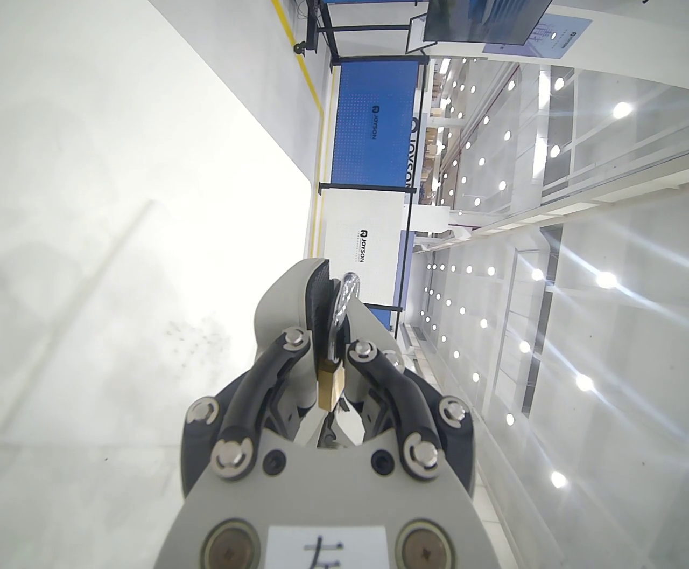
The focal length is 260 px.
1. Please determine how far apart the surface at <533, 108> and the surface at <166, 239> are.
6368 mm
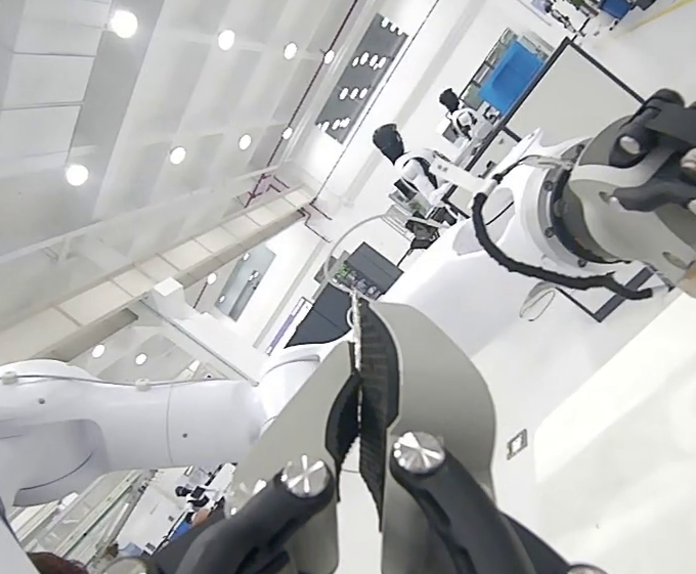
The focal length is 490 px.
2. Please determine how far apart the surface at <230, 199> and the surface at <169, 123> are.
1611 mm
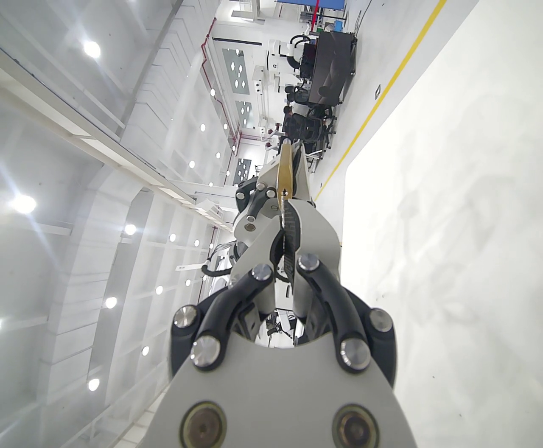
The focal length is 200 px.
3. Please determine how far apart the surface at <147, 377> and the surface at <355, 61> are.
7571 mm
